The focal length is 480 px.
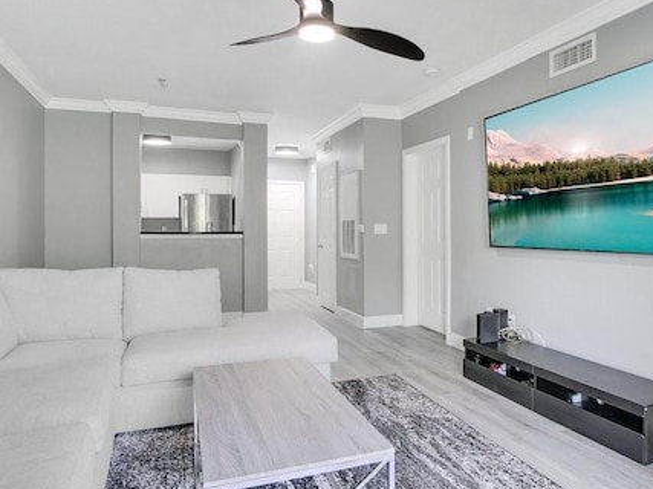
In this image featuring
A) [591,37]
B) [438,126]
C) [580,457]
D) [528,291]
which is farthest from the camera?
[438,126]

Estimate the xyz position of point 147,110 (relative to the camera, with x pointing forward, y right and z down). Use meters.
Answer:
(5.77, -2.07, -1.57)

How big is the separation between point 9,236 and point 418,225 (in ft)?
12.9

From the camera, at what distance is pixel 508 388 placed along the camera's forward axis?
322 cm

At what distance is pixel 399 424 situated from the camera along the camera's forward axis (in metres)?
2.91

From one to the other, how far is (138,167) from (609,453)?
5.29m

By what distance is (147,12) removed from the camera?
325cm

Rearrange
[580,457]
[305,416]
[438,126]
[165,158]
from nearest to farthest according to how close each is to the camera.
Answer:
[305,416], [580,457], [438,126], [165,158]

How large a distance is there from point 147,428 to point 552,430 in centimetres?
238

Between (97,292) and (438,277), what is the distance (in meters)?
3.28

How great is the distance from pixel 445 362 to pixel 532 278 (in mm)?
1095

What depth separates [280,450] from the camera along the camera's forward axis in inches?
65.5

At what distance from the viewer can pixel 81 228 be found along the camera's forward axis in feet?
18.5

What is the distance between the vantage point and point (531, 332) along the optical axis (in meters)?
3.64

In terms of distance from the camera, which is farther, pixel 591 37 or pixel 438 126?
pixel 438 126

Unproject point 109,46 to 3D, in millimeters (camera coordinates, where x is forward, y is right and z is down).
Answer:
(3877, -1683, -1552)

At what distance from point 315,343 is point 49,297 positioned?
1743 mm

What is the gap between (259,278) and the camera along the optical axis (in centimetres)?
607

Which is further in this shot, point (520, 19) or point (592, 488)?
point (520, 19)

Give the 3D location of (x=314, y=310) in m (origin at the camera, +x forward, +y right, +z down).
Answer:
(7.06, -0.16, 0.97)

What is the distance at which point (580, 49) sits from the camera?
3.13 meters

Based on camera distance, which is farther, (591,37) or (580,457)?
(591,37)

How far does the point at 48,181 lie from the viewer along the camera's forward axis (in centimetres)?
552
